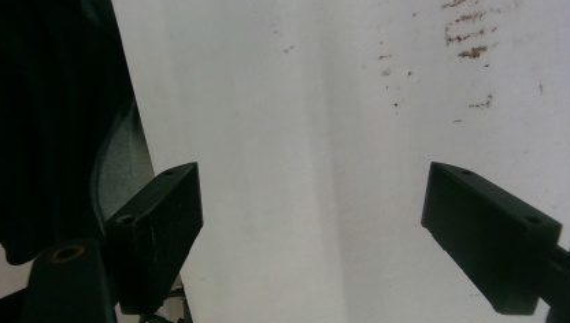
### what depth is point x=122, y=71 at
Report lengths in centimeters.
32.0 cm

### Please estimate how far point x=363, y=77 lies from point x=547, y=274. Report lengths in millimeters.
157 mm

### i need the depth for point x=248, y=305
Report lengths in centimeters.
24.0 cm

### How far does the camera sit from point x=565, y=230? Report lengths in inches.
7.8 in

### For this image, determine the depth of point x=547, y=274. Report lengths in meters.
0.066 m

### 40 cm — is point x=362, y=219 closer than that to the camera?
Yep

